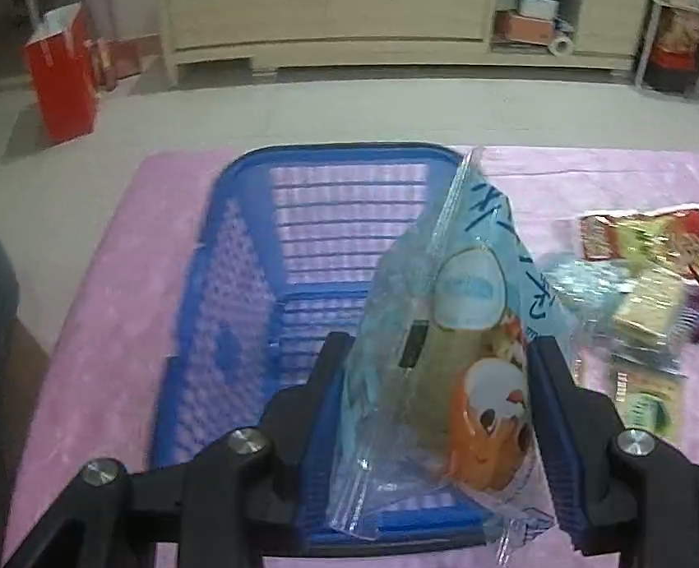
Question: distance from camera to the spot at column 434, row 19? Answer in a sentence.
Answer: The range from the camera to the spot at column 434, row 19 is 54.8 inches.

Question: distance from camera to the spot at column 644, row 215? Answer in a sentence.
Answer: The range from the camera to the spot at column 644, row 215 is 15.6 inches.

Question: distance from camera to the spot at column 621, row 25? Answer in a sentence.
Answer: The range from the camera to the spot at column 621, row 25 is 53.6 inches.

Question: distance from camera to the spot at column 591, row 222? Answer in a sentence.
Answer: The range from the camera to the spot at column 591, row 222 is 16.1 inches.

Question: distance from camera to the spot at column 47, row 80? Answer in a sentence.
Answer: The range from the camera to the spot at column 47, row 80 is 48.0 inches.

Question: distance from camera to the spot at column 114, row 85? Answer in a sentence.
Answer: The range from the camera to the spot at column 114, row 85 is 63.5 inches.

